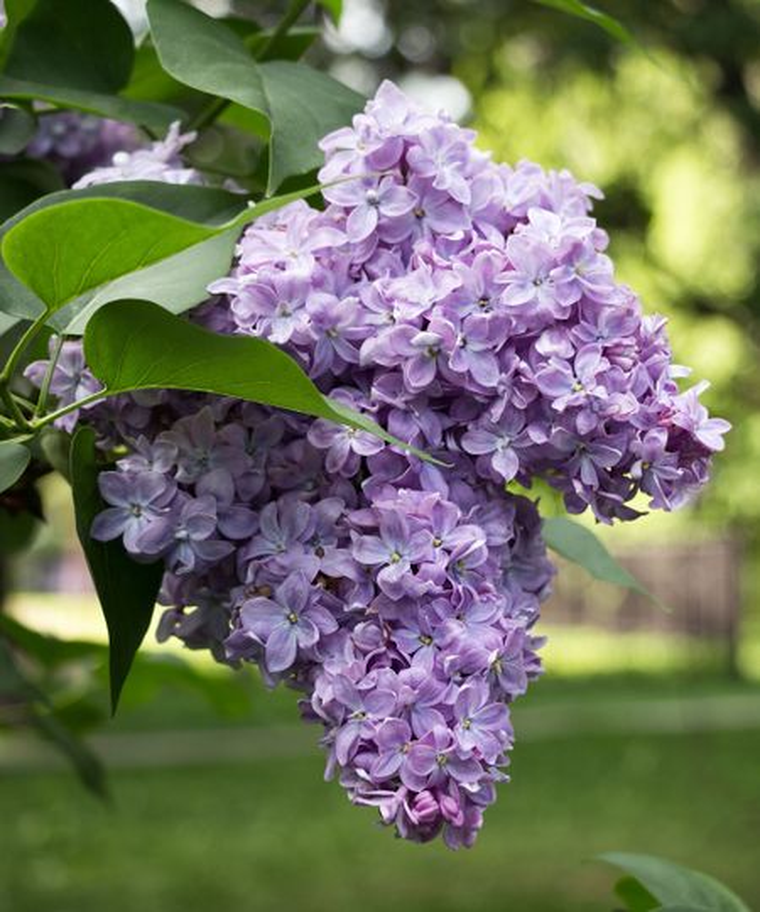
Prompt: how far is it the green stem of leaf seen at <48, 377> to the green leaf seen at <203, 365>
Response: about 4.9 cm

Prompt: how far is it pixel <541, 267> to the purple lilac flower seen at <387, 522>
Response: about 7.3 cm

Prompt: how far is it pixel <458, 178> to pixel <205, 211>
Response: about 6.4 cm

